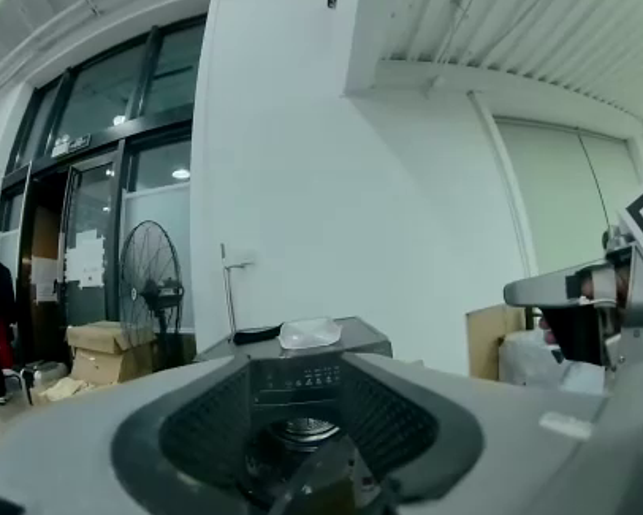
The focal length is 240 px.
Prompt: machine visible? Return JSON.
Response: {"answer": true}

